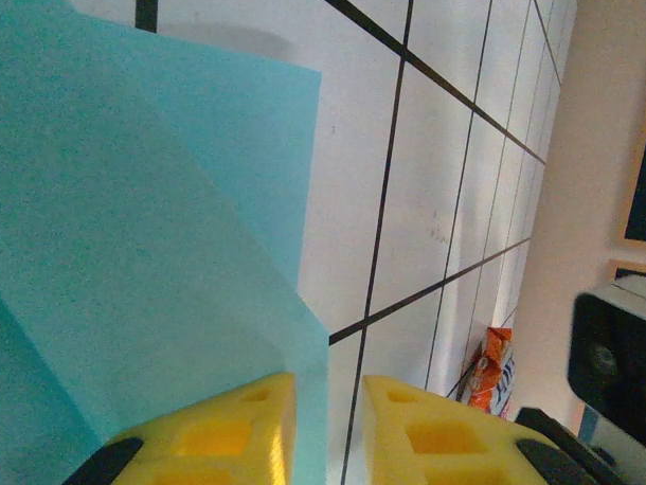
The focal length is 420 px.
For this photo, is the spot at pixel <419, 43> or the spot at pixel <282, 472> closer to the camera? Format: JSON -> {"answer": "spot at pixel <282, 472>"}
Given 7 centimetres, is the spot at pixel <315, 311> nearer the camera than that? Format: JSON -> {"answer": false}
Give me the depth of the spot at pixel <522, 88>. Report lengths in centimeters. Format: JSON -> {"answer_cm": 33.6}
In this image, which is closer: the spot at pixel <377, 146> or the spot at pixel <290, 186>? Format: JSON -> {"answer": "spot at pixel <290, 186>"}
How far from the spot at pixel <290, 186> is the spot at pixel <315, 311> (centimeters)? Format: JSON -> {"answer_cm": 4.3}
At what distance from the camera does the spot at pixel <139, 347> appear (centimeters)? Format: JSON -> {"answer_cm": 6.6}
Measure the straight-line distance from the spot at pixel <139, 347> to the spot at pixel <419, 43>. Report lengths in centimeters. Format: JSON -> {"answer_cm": 14.4}
